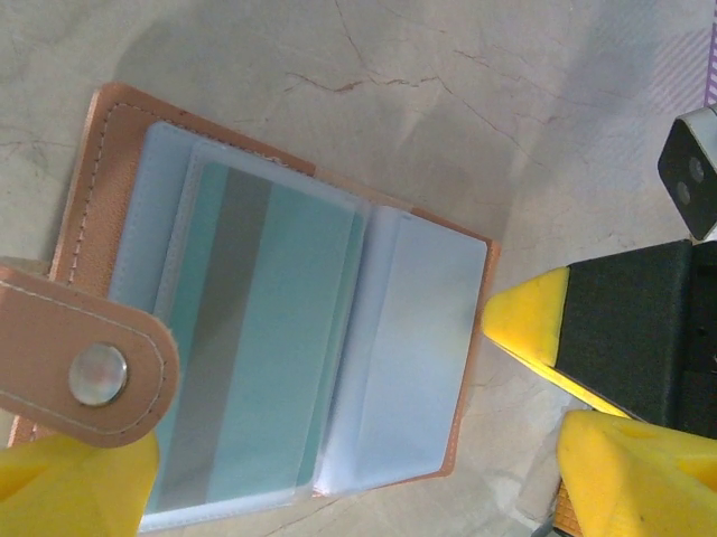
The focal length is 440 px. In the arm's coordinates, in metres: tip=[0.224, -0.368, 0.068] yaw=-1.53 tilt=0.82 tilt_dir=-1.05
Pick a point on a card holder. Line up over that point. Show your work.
Card holder: at (112, 168)
Where the gripper would land: (262, 389)
Error right in the image ≈ -0.033 m
Error up in the image ≈ 0.057 m
Image right, in the arm's axes = (cos(yaw), sin(yaw)) = (cos(-1.53), sin(-1.53)) = (0.041, -0.999)
Image up, in the arm's axes = (-sin(yaw), cos(yaw)) = (0.999, 0.041)
Move = error right × image right + error up × image up = -0.033 × (0.041, -0.999) + 0.057 × (0.999, 0.041) = (0.056, 0.035) m
Goal = tip + move = (0.224, -0.368) + (0.056, 0.035) = (0.280, -0.333) m
Length of the move = √(0.056² + 0.035²) = 0.066 m
Already lined up (within 0.02 m)? 0.066 ≥ 0.02, so no
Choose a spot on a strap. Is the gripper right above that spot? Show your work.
Strap: at (90, 358)
Where the gripper would land: (262, 389)
Error right in the image ≈ -0.046 m
Error up in the image ≈ 0.024 m
Image right, in the arm's axes = (cos(yaw), sin(yaw)) = (cos(-1.53), sin(-1.53)) = (0.041, -0.999)
Image up, in the arm's axes = (-sin(yaw), cos(yaw)) = (0.999, 0.041)
Move = error right × image right + error up × image up = -0.046 × (0.041, -0.999) + 0.024 × (0.999, 0.041) = (0.022, 0.047) m
Goal = tip + move = (0.224, -0.368) + (0.022, 0.047) = (0.246, -0.321) m
Length of the move = √(0.022² + 0.047²) = 0.052 m
Lined up (within 0.02 m)? 0.052 ≥ 0.02, so no
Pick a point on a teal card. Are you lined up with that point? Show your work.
Teal card: at (264, 336)
Where the gripper would land: (262, 389)
Error right in the image ≈ 0.001 m
Error up in the image ≈ 0.015 m
Image right, in the arm's axes = (cos(yaw), sin(yaw)) = (cos(-1.53), sin(-1.53)) = (0.041, -0.999)
Image up, in the arm's axes = (-sin(yaw), cos(yaw)) = (0.999, 0.041)
Move = error right × image right + error up × image up = 0.001 × (0.041, -0.999) + 0.015 × (0.999, 0.041) = (0.015, 0.000) m
Goal = tip + move = (0.224, -0.368) + (0.015, 0.000) = (0.239, -0.368) m
Length of the move = √(0.015² + 0.000²) = 0.015 m
Lined up (within 0.02 m)? 0.015 < 0.02, so yes
